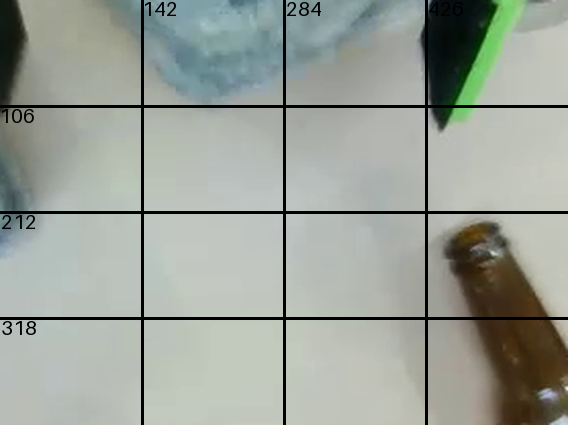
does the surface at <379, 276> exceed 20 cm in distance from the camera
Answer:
yes
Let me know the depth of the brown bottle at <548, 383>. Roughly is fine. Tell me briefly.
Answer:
Estimated at 29 cm.
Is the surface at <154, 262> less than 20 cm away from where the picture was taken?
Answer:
no
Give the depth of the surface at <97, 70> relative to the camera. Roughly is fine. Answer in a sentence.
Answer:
The camera is 30 cm from the surface at <97, 70>.
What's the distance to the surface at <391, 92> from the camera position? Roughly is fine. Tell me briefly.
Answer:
About 32 cm.
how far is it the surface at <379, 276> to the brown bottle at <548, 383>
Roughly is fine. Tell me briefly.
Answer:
9 cm or so.
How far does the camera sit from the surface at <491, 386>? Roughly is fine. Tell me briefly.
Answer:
33 cm from the camera.
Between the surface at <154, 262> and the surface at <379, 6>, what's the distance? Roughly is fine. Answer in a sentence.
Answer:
It comes to 15 cm.
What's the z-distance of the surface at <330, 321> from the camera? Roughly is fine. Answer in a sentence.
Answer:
The surface at <330, 321> sits about 32 cm away.
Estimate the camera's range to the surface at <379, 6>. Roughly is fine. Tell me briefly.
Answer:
About 31 cm from the camera.
